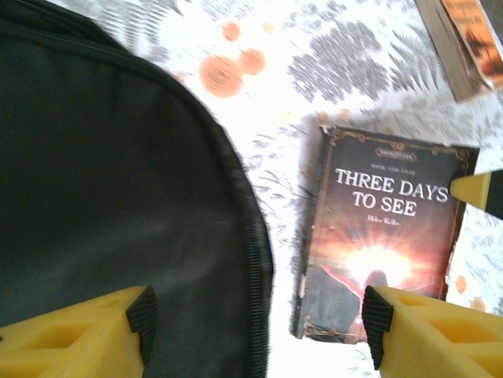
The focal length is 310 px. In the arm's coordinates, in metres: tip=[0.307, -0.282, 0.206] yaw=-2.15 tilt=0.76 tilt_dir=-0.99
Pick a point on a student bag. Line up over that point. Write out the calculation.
Student bag: pixel (102, 173)
Where the gripper would land: (203, 283)
Gap right in the picture ≈ -0.060 m
Gap up in the picture ≈ 0.063 m
Picture right, in the arm's axes = (cos(yaw), sin(yaw)) = (cos(-2.15), sin(-2.15)) = (-0.547, -0.837)
Picture up, in the arm's axes = (-sin(yaw), cos(yaw)) = (0.837, -0.547)
Move = gap right × picture right + gap up × picture up = -0.060 × (-0.547, -0.837) + 0.063 × (0.837, -0.547) = (0.086, 0.016) m
New position = tip + move = (0.307, -0.282) + (0.086, 0.016) = (0.393, -0.266) m
Length of the move = √(0.086² + 0.016²) = 0.087 m
Lined up already (within 0.02 m)? 0.087 ≥ 0.02, so no
